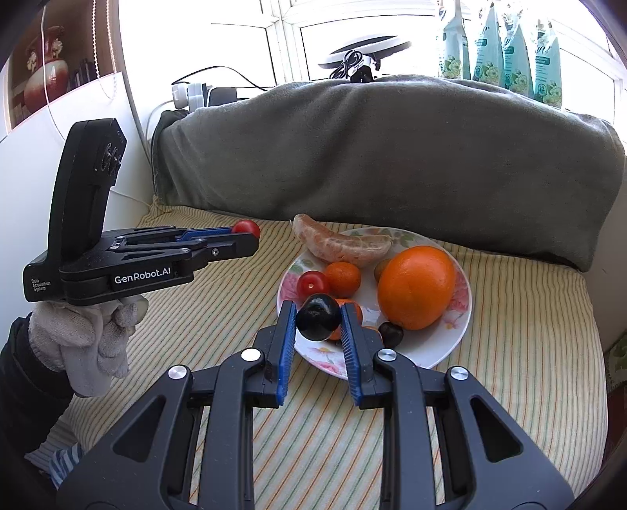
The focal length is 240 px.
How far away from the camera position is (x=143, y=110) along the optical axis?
39.1 centimetres

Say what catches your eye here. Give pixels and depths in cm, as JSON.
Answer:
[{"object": "dark plum-like fruit", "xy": [318, 317], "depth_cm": 11.3}]

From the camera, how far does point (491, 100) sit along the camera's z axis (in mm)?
155

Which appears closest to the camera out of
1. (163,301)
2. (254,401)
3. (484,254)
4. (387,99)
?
(254,401)

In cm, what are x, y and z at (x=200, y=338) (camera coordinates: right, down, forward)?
(-12.4, 9.8, 22.8)

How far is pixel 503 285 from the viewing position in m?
0.20

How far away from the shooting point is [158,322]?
251 millimetres

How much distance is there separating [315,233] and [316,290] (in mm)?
67

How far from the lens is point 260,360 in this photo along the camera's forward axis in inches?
2.92

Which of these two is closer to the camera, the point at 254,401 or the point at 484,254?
the point at 254,401

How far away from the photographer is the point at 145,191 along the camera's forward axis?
47.0cm

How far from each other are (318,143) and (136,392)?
0.35m

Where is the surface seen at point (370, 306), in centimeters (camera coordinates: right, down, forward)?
(5.3, 5.7, 22.6)

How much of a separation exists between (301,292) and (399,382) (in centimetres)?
15.3

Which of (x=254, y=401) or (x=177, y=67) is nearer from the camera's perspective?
(x=254, y=401)

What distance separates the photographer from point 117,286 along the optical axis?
0.296 feet

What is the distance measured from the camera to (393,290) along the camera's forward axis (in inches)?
7.03

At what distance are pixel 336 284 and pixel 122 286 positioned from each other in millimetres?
178
